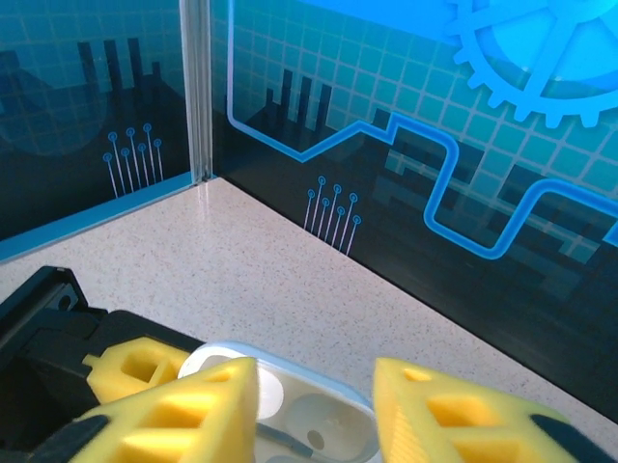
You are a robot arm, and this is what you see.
The camera is separated from the speckled table near (291, 261) by 71.4 centimetres.
Between the spot at (503, 224) and the case near (323, 428), the one closer to the camera is the case near (323, 428).
For the metal post near (195, 92) versus the spot at (101, 40), closer to the camera is the spot at (101, 40).
The actual distance between the speckled table near (291, 261) and the metal post near (195, 92) is close to 42.3 centimetres.
Comparing the spot at (86, 394) with the spot at (344, 264), the nearer to the camera is the spot at (86, 394).
The segment joining the case near (323, 428) and the spot at (86, 394) has a length of 7.2 centimetres.
